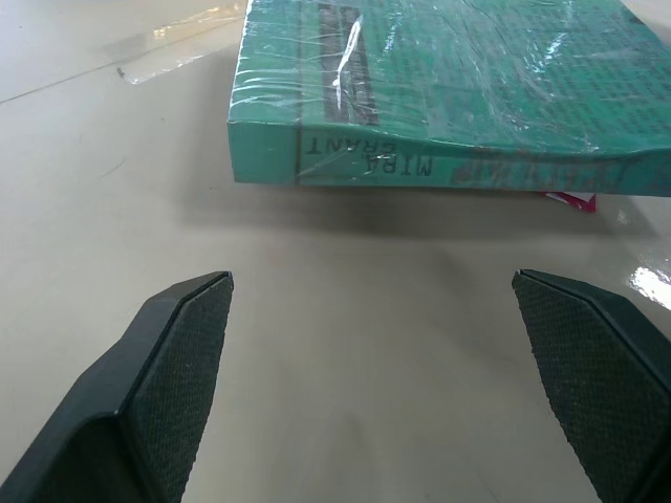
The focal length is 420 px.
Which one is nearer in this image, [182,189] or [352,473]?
[352,473]

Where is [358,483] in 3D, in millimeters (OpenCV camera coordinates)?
(6, 64, 114)

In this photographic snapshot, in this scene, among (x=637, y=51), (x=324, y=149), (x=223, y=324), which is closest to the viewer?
(x=223, y=324)

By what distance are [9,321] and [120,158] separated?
3.26 inches

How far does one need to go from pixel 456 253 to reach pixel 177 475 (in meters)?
0.125

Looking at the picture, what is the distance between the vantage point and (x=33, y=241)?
15.1cm

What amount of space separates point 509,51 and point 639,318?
149 millimetres

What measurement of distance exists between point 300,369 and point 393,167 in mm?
74

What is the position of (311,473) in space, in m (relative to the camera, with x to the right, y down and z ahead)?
(-0.007, 0.061, 0.113)

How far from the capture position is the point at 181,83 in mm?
223

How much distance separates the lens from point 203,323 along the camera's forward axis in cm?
8.1

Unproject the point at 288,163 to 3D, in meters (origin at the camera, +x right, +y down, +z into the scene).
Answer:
(-0.016, -0.031, 0.142)

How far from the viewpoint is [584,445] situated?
0.074m

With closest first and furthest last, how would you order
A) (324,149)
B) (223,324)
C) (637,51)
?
(223,324), (324,149), (637,51)

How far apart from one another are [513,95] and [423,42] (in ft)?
0.147

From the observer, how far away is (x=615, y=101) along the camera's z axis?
0.542 feet

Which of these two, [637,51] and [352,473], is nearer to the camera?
[352,473]

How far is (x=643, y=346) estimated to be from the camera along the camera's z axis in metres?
0.064

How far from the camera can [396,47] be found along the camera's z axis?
0.169m

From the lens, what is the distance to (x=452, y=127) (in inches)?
5.64

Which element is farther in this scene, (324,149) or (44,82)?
(44,82)

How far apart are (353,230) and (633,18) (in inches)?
7.37

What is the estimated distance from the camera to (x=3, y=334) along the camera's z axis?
0.424ft
